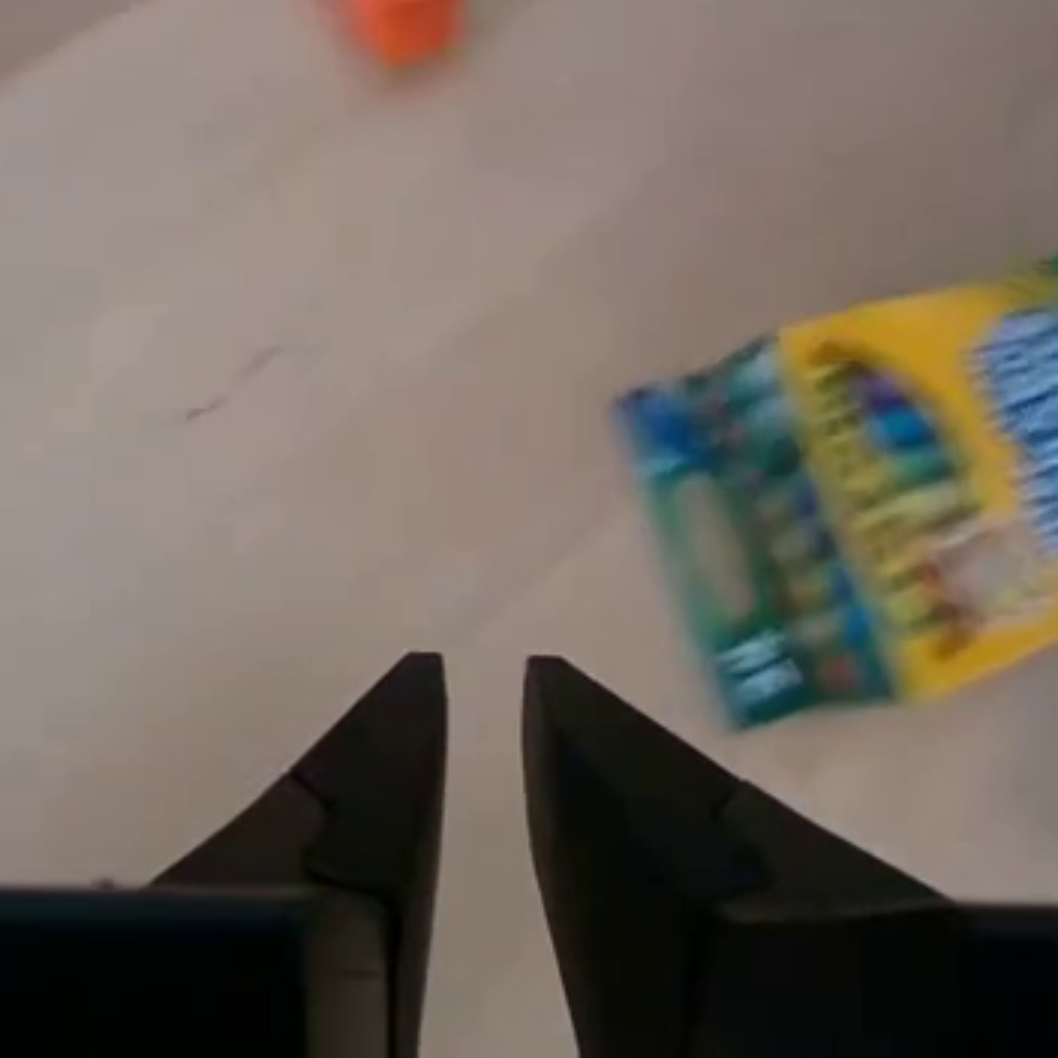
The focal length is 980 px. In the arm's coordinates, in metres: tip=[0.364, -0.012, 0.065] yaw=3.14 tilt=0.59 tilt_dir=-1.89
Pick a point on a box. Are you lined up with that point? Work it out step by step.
Box: pixel (966, 470)
Spot straight below the gripper: (365, 711)
Gap right in the picture ≈ 0.106 m
Gap up in the picture ≈ 0.042 m
Picture right, in the arm's axes = (cos(yaw), sin(yaw)) = (cos(3.14), sin(3.14)) = (-1.000, 0.002)
Picture up, in the arm's axes = (-sin(yaw), cos(yaw)) = (-0.002, -1.000)
Move = gap right × picture right + gap up × picture up = 0.106 × (-1.000, 0.002) + 0.042 × (-0.002, -1.000) = (-0.106, -0.042) m
Target = tip + move = (0.364, -0.012) + (-0.106, -0.042) = (0.258, -0.054) m
Distance to move = √((-0.106)² + (-0.042)²) = 0.114 m
Lined up (within 0.02 m)? 0.114 ≥ 0.02, so no
